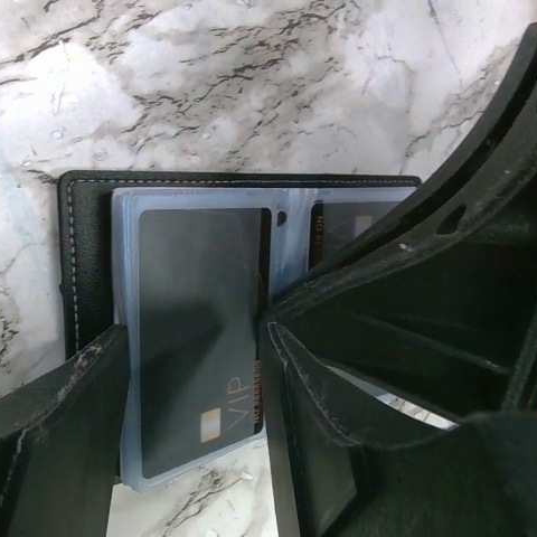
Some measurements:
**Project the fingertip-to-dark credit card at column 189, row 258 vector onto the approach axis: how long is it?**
roughly 2.2 centimetres

